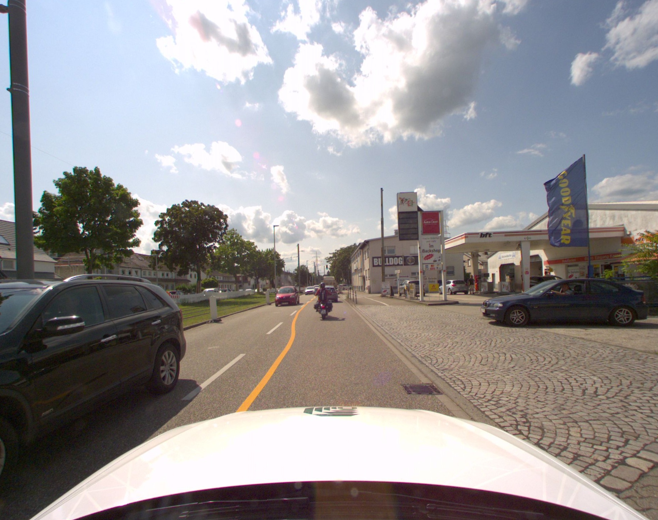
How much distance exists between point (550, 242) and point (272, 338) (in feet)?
39.7

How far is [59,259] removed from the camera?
44176 millimetres

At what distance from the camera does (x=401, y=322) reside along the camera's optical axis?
475 inches

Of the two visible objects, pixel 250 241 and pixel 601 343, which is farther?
pixel 250 241

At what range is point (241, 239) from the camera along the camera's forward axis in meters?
56.5

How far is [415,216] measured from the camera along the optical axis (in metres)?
22.4

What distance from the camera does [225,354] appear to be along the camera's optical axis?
729 centimetres

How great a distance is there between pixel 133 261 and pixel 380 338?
62.0 meters

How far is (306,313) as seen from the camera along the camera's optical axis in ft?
56.0

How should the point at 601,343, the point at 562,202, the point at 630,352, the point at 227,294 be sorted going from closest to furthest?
1. the point at 630,352
2. the point at 601,343
3. the point at 562,202
4. the point at 227,294

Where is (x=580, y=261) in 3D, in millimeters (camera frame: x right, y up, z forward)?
(22318, -212, 29293)

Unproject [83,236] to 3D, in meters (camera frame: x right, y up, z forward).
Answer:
(-14.88, 1.37, 19.72)

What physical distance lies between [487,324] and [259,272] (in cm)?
6282

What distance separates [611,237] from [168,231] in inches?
1639

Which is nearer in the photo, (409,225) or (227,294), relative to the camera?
(409,225)

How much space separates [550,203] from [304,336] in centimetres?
1156

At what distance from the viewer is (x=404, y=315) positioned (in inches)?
573

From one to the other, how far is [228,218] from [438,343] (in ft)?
123

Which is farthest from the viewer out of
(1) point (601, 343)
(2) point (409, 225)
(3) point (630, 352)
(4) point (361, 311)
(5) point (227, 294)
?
(5) point (227, 294)

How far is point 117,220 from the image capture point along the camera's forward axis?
69.1ft

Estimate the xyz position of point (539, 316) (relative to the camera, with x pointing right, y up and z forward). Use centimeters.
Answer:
(617, -166, 957)

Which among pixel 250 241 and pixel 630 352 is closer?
pixel 630 352

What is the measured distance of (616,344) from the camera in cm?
656
